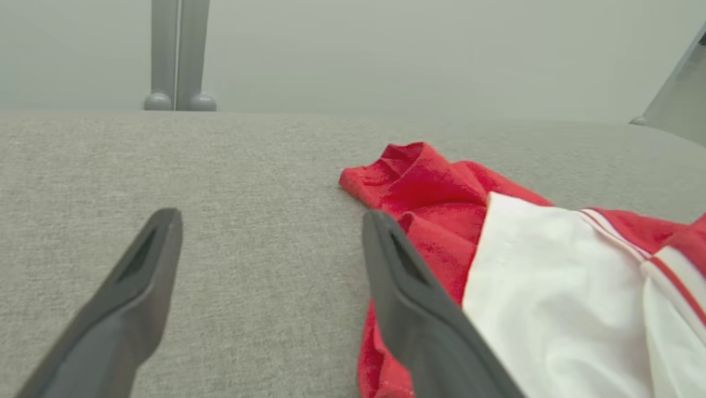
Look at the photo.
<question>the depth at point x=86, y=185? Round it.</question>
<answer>23 cm</answer>
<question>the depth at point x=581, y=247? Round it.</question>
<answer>23 cm</answer>
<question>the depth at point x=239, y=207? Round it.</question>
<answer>25 cm</answer>
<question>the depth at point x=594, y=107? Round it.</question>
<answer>103 cm</answer>
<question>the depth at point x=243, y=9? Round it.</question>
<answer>59 cm</answer>
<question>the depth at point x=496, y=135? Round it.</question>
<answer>45 cm</answer>
